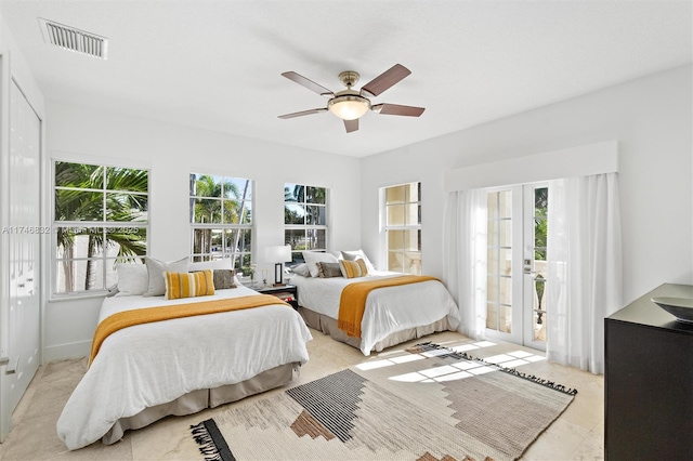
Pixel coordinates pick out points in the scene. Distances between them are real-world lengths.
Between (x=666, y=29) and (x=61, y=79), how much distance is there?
476 cm

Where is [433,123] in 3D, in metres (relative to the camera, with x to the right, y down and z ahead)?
(1.08, -1.32, 4.07)

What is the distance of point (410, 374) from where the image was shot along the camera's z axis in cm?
306

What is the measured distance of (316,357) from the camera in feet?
11.4

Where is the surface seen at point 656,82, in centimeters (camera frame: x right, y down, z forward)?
(265, -126, 281)

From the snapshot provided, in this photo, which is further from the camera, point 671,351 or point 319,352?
point 319,352

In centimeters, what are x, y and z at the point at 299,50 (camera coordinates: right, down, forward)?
(-35, -133, 242)

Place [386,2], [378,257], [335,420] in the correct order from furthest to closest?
[378,257]
[335,420]
[386,2]

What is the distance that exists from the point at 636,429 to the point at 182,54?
11.6 ft

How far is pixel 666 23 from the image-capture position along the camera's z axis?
2129mm

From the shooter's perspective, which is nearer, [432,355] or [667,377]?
[667,377]

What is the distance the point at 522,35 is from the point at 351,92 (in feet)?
4.08

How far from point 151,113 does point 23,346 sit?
2.55m

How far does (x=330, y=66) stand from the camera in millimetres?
2648

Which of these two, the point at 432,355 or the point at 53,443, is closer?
the point at 53,443

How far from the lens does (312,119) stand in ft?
12.9

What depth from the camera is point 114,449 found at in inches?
79.7

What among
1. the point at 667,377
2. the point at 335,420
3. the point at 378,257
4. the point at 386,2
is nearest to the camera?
the point at 667,377

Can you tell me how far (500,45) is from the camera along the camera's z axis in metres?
2.38

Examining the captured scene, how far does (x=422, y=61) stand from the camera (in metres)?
2.59

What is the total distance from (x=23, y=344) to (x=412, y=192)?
15.3ft

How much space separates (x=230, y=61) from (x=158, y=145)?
2.01 meters

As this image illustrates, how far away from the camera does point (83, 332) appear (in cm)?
357
